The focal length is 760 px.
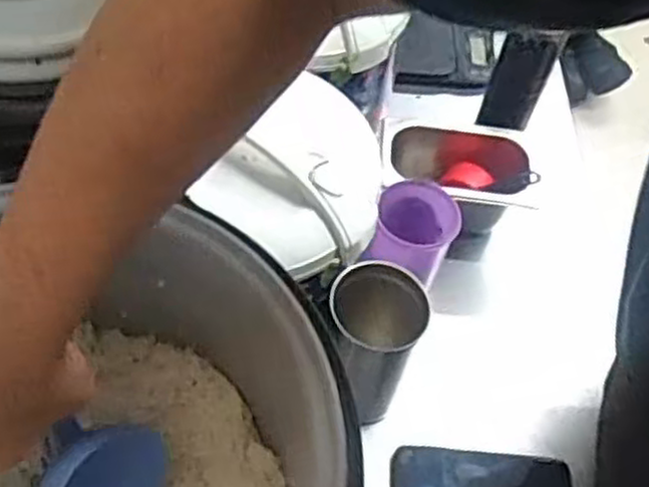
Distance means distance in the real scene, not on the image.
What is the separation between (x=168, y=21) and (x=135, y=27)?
1.4 cm

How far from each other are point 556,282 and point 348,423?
45.1 centimetres

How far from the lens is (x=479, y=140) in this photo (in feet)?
2.87

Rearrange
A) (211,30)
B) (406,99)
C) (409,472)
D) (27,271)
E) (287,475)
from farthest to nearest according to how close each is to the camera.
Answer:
(406,99) > (409,472) > (287,475) > (27,271) > (211,30)

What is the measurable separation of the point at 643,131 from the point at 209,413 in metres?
0.50

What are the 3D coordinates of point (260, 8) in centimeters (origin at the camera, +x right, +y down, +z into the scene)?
(-2.8, -10.4, 33.0)

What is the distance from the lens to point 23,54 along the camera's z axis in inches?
18.99

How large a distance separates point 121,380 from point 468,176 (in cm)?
46.7

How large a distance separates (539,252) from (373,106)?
243mm

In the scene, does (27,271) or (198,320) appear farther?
(198,320)

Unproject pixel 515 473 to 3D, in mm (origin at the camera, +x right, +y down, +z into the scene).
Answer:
(177, 213, 737)

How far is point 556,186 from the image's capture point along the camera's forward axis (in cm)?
80.7

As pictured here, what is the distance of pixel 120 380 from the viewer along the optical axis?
24.24 inches

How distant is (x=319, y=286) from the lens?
2.196 feet

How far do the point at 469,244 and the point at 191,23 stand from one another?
2.014 feet

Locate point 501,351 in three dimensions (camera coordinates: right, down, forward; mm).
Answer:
(192, 117, 856)

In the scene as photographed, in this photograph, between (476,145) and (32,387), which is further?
(476,145)

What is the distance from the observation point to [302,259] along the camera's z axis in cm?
62.2

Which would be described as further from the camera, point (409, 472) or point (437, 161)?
point (437, 161)

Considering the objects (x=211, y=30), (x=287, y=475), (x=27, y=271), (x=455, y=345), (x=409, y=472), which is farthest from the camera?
(x=455, y=345)

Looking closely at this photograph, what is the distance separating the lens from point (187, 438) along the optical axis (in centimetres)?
59.3

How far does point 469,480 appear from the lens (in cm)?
73.1

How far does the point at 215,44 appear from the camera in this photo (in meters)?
0.34
